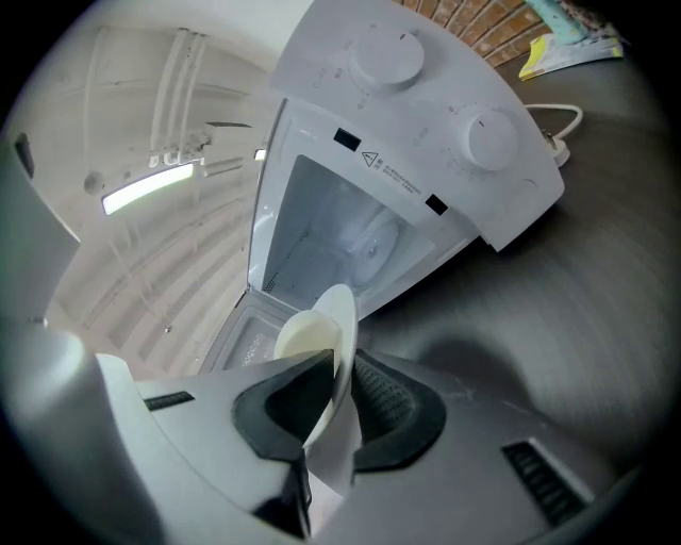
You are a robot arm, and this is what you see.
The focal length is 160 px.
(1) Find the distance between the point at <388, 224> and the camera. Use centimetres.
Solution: Close to 34.0 cm.
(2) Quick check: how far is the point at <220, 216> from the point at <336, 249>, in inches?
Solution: Looks like 166.6 in.
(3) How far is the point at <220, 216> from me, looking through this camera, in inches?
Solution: 128.0 in, roughly.
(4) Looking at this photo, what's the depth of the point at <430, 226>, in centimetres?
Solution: It's roughly 15.6 cm from the lens.
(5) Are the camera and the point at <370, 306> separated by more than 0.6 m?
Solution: nope
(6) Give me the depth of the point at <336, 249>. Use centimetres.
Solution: That's 51.8 cm.
